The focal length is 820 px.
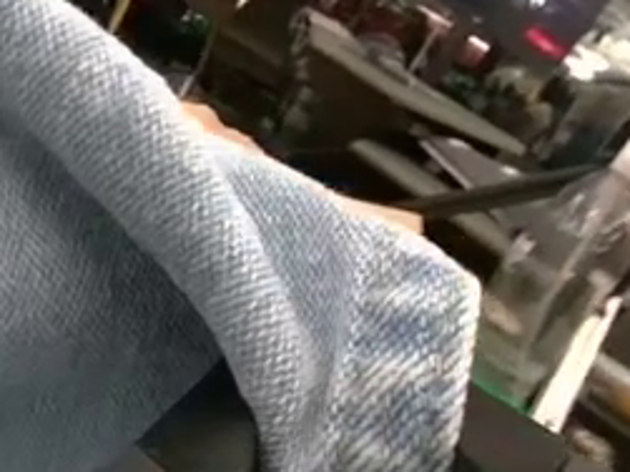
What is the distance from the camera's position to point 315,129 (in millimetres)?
1139

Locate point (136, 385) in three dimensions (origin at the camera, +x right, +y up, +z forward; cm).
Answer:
(-2.3, -1.9, 10.1)

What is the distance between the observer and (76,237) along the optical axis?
93 mm

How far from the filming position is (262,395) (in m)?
0.08

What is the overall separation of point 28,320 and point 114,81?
0.03m

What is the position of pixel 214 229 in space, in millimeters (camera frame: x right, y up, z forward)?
(-11, 1, 84)

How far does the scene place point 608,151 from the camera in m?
0.70

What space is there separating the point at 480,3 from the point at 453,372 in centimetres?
136.2

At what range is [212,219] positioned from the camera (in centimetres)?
8.4

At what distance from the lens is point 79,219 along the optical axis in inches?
3.63

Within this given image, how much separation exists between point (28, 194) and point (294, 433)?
40mm

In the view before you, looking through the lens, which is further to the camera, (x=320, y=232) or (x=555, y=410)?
(x=555, y=410)

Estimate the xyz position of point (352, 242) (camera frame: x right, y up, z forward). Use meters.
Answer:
(0.004, -0.001, 0.088)

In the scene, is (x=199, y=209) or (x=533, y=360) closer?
(x=199, y=209)

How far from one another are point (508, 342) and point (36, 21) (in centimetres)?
65.6

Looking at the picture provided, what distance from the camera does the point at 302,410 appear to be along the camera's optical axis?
83 millimetres

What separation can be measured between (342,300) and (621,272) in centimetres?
69.2

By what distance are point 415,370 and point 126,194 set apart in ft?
0.11

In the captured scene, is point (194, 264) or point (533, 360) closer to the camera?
point (194, 264)

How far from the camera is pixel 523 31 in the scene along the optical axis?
57.50 inches

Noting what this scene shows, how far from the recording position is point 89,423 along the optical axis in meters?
0.10
